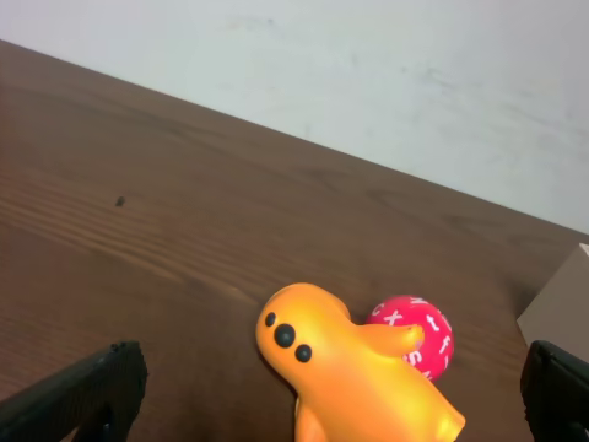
Q: To grab the yellow duck toy, do I steer left or right? Tell me briefly.
A: For the yellow duck toy, it's right.
Q: Say the depth of the yellow duck toy. Tell me briefly.
A: Roughly 22 centimetres.
Q: In the gripper's frame of reference, is the yellow duck toy up or down from the jaws' axis, and how much? Tell me briefly.
A: Looks like 11 centimetres down.
Q: Distance the end effector must still advance to come level with the red ball? Tell me briefly.
A: 15 centimetres along the approach axis.
Q: What is the lateral distance, with direction, from the gripper tips to the red ball? Tell me briefly.
A: Looks like 5 centimetres right.
